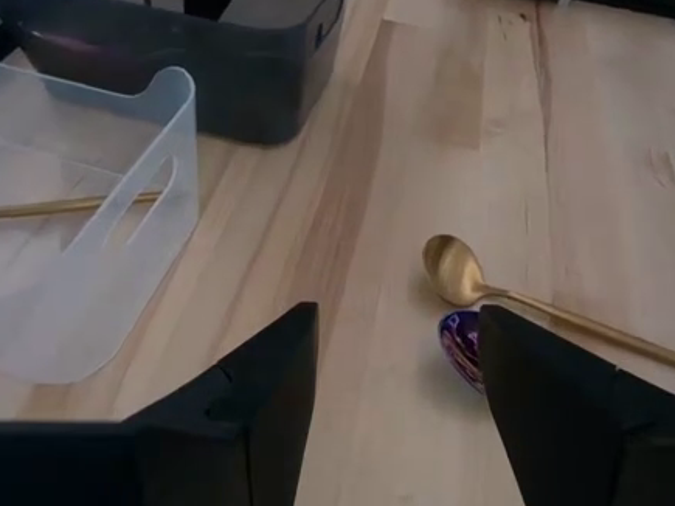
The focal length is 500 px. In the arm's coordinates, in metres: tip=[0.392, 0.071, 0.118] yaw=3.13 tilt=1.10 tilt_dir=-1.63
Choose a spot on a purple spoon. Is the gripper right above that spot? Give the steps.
Purple spoon: at (460, 348)
Spot straight below the gripper: (360, 502)
Error right in the picture ≈ 0.040 m
Error up in the picture ≈ 0.055 m
Picture right, in the arm's axes = (cos(yaw), sin(yaw)) = (cos(3.13), sin(3.13)) = (-1.000, 0.012)
Picture up, in the arm's axes = (-sin(yaw), cos(yaw)) = (-0.012, -1.000)
Move = error right * picture right + error up * picture up = 0.040 * (-1.000, 0.012) + 0.055 * (-0.012, -1.000) = (-0.041, -0.055) m
Target = tip + move = (0.392, 0.071) + (-0.041, -0.055) = (0.351, 0.016) m
Distance to move = sqrt((-0.041)^2 + (-0.055)^2) = 0.069 m
Lined up (within 0.02 m)? 0.069 >= 0.02, so no
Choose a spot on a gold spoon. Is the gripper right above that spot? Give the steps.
Gold spoon: at (453, 272)
Spot straight below the gripper: (360, 502)
Error right in the picture ≈ 0.045 m
Error up in the picture ≈ 0.104 m
Picture right, in the arm's axes = (cos(yaw), sin(yaw)) = (cos(3.13), sin(3.13)) = (-1.000, 0.012)
Picture up, in the arm's axes = (-sin(yaw), cos(yaw)) = (-0.012, -1.000)
Move = error right * picture right + error up * picture up = 0.045 * (-1.000, 0.012) + 0.104 * (-0.012, -1.000) = (-0.046, -0.103) m
Target = tip + move = (0.392, 0.071) + (-0.046, -0.103) = (0.346, -0.032) m
Distance to move = sqrt((-0.046)^2 + (-0.103)^2) = 0.113 m
Lined up (within 0.02 m)? 0.113 >= 0.02, so no
